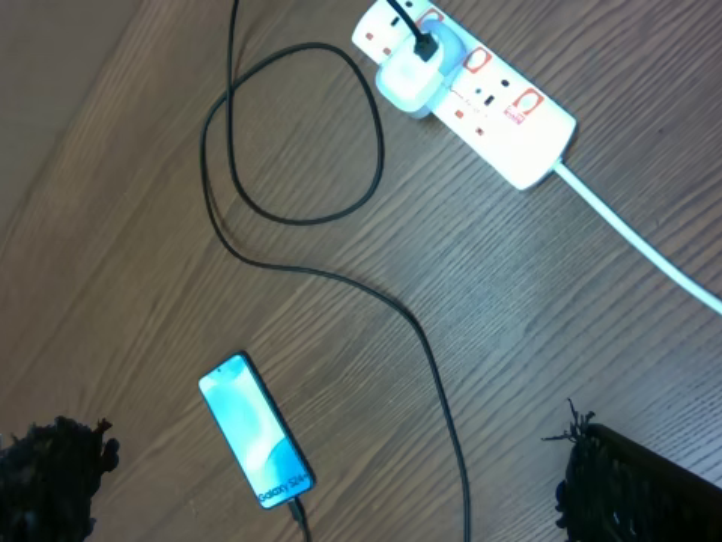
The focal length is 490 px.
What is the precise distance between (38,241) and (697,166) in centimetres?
73.6

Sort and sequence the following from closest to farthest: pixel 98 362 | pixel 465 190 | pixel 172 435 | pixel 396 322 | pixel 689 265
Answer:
1. pixel 689 265
2. pixel 465 190
3. pixel 396 322
4. pixel 172 435
5. pixel 98 362

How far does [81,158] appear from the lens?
59.8 cm

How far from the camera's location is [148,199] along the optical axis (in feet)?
1.842

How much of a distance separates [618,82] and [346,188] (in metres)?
0.238

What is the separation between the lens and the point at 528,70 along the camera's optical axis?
401 millimetres

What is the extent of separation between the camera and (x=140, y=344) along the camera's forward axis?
0.579 metres

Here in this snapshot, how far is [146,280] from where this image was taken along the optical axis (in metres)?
0.569

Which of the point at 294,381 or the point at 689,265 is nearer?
the point at 689,265

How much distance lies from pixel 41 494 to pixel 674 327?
41.5 centimetres

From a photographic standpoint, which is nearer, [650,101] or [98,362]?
[650,101]

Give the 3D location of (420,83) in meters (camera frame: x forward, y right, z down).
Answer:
(0.376, 0.045, -0.144)

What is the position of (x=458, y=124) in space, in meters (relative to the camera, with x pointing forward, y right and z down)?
(0.400, 0.079, -0.119)

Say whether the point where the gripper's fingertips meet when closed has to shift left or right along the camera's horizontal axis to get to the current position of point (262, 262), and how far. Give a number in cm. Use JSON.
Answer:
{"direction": "left", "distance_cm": 9.9}

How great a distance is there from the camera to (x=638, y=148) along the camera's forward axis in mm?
376

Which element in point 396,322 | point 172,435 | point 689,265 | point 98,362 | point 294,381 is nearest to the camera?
point 689,265

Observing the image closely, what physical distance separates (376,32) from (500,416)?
348 mm

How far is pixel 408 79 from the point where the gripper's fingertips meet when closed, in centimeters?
34.1

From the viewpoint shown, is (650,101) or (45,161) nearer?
(650,101)

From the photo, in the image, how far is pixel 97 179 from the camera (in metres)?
0.590

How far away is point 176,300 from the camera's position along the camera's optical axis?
0.553 meters

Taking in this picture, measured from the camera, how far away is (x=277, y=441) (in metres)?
0.505

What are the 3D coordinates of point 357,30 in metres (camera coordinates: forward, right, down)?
(0.428, -0.004, -0.211)

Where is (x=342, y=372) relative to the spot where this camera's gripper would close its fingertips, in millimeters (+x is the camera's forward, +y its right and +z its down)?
(386, -14, 65)

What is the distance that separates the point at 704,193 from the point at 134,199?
55.9 cm

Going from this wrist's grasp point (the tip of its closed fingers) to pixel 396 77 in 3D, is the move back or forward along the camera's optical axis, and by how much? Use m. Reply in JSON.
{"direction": "forward", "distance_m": 0.287}

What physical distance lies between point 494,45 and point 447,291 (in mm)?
210
